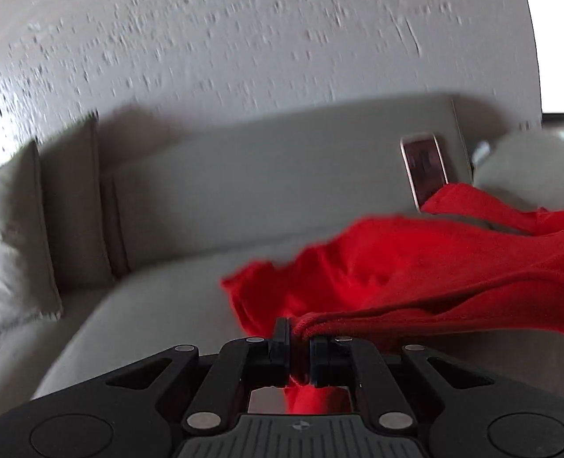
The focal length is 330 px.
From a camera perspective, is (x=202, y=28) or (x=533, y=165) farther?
(x=202, y=28)

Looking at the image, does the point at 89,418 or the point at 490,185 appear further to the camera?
the point at 490,185

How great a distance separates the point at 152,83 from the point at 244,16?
299 mm

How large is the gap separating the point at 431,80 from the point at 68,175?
37.91 inches

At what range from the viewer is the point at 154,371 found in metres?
0.080

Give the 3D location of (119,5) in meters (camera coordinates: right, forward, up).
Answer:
(-0.458, 0.664, 0.622)

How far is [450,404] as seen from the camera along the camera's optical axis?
0.058 m

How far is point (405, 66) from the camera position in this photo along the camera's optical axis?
27.54 inches

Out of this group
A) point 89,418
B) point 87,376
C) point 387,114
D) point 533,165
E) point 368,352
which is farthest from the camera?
point 387,114

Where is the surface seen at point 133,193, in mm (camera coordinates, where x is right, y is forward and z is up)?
(-387, 788, 96)

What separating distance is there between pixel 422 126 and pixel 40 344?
3.173 ft

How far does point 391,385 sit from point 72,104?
1081mm

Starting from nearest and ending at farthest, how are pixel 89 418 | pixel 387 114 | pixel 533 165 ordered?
pixel 89 418, pixel 533 165, pixel 387 114

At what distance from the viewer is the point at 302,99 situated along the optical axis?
0.767 metres

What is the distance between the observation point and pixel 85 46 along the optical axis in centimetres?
71.9

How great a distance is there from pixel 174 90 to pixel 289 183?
40.9cm

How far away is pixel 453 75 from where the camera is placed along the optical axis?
689 mm

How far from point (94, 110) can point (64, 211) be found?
0.318 metres

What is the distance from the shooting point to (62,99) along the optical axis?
31.33 inches

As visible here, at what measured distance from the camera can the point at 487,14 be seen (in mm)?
593

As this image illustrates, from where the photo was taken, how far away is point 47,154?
0.720m

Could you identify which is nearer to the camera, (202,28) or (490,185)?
(490,185)

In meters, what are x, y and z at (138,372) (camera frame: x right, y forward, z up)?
(-0.040, 0.077, -0.038)
